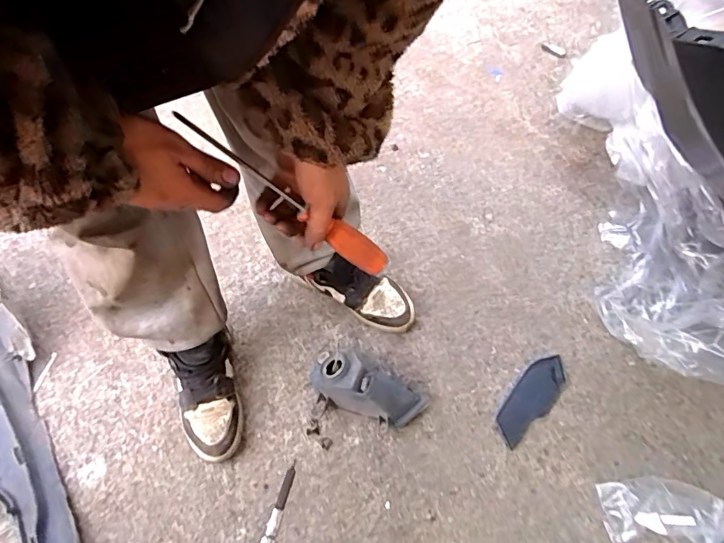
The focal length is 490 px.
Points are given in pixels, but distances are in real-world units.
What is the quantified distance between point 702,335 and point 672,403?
0.16 metres

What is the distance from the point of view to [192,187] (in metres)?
0.44

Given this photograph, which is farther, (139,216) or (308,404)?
(308,404)

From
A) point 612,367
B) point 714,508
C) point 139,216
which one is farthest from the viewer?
point 612,367

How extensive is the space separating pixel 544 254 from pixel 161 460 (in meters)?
0.83

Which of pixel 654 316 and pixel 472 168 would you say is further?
pixel 472 168

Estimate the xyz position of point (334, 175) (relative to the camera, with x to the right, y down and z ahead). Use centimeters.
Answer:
(-2.5, -9.1, 47.0)

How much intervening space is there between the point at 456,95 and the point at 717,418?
928mm

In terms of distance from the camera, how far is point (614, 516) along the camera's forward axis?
0.73 meters

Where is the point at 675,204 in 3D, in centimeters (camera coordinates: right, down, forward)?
(61.0, -13.0, 93.4)

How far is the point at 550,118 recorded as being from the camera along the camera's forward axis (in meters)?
1.22

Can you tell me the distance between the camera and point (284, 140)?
40.2cm

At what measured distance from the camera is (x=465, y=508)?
77.2 centimetres

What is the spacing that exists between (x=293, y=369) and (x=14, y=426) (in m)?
0.51

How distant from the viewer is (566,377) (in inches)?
33.88

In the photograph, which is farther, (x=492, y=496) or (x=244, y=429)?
(x=244, y=429)

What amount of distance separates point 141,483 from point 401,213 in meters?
0.73

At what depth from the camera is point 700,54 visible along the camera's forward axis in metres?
0.38

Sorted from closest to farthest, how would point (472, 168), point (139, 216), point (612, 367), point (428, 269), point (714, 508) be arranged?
point (139, 216) → point (714, 508) → point (612, 367) → point (428, 269) → point (472, 168)

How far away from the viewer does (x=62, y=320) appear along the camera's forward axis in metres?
1.04

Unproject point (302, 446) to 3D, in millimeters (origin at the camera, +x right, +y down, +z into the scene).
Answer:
(-101, 303, 846)

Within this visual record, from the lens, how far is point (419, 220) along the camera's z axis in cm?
109.0

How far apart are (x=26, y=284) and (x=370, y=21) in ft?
3.50
